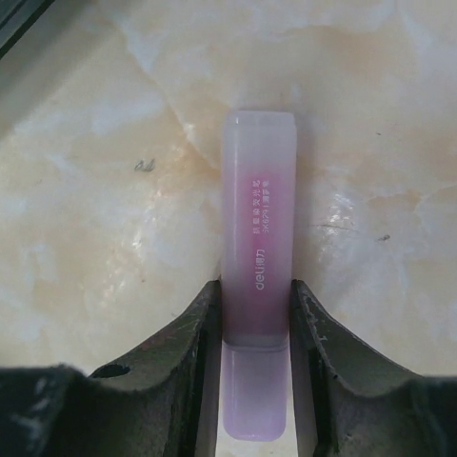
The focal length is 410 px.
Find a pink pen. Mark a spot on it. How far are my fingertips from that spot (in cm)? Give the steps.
Where the fingertips would meet: pixel (258, 288), depth ≈ 14.9 cm
Pink pen: pixel (259, 130), depth ≈ 12.1 cm
Forward = object depth - fingertip depth = 12.1 - 14.9 = -2.8 cm
Right of the fingertips ≈ 0.1 cm
Down from the fingertips ≈ -5.0 cm
Distance = sqrt(forward^2 + right^2 + down^2) = sqrt((-2.8)^2 + 0.1^2 + (-5.0)^2) = 5.7 cm
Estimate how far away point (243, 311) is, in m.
0.14
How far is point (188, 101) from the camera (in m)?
0.13
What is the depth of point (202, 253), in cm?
14.7
